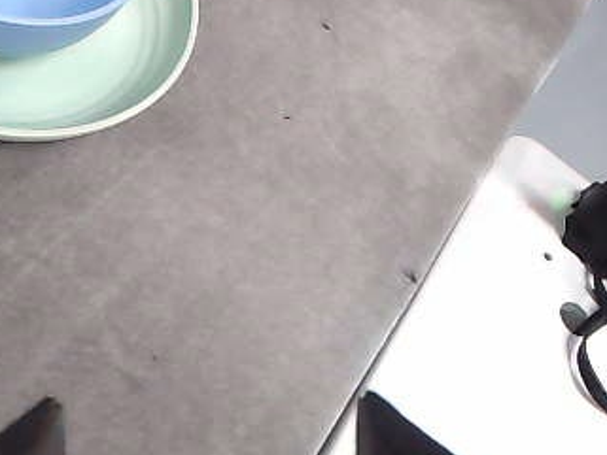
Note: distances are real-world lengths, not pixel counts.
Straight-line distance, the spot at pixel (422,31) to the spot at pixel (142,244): 259mm.
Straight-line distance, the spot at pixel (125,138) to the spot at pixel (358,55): 169mm.
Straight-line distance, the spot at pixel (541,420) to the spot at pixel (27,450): 380mm.
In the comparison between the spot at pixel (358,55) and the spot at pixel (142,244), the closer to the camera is the spot at pixel (142,244).
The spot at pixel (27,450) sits 100mm from the camera.
